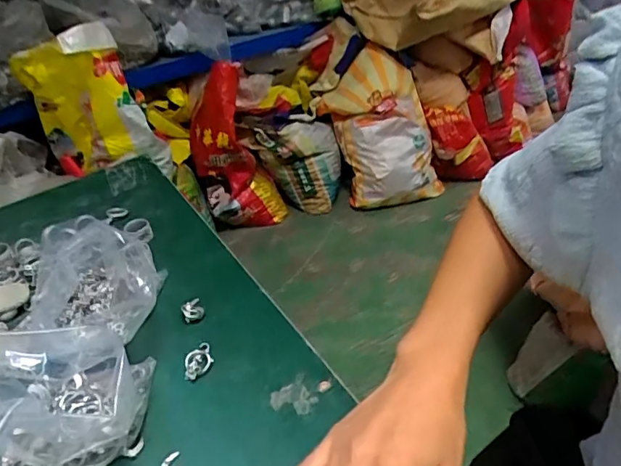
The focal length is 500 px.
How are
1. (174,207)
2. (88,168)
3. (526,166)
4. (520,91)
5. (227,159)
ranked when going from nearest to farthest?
(526,166), (174,207), (88,168), (227,159), (520,91)

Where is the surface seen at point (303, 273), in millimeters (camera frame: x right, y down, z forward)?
(-23, 134, 1672)

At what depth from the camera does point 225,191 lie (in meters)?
1.762

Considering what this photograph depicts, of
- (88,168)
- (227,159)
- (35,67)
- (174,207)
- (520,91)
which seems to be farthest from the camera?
(520,91)

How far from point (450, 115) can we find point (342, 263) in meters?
0.673

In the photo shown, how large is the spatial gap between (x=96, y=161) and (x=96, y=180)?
2.802 feet

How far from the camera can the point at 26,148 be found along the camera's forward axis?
1493 millimetres

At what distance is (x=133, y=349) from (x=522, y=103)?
194.8 cm

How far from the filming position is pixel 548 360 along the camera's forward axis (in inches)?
43.28

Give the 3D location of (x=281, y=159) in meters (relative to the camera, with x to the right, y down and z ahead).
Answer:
(-0.108, -0.270, 1.836)

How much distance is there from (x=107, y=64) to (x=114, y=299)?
1.154m

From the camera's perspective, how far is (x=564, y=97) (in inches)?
88.11

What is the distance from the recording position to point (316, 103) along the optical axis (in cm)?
184.5

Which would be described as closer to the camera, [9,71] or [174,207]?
[174,207]

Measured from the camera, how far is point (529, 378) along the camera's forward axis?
1100mm

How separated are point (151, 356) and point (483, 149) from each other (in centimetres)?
169.8

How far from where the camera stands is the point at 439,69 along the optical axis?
5.736 feet

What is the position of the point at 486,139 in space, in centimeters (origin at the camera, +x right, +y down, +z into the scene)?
(65.4, -34.9, 186.2)

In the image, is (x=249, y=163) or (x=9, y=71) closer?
(x=9, y=71)

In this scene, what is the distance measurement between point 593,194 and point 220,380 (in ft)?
0.958

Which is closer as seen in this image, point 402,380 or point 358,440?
point 358,440

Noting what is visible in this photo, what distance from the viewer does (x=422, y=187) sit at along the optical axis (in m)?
1.812

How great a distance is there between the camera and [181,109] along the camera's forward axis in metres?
1.776
